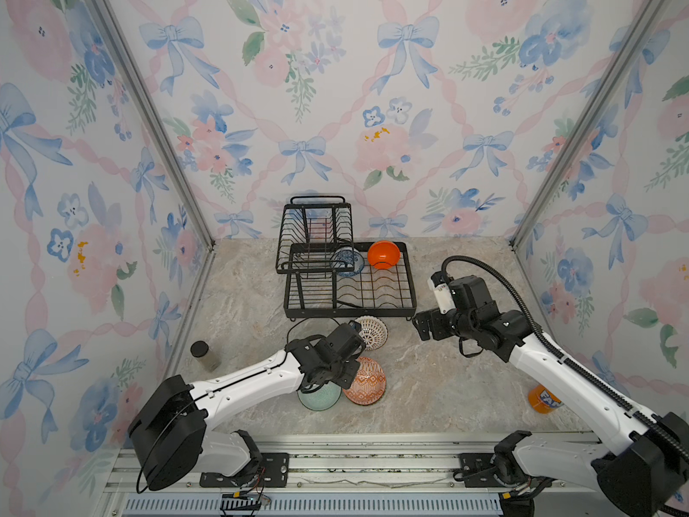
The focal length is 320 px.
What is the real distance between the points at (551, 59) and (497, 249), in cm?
61.0
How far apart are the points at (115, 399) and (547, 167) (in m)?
1.372
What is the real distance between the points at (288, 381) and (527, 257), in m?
1.061
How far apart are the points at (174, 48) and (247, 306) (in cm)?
70.8
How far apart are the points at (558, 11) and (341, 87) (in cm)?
52.0
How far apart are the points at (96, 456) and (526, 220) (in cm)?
142.1
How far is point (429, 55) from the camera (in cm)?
79.9
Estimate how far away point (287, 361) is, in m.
0.556
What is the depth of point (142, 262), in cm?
85.9
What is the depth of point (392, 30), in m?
0.765
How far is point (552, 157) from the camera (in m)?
1.000
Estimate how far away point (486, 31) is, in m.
0.767
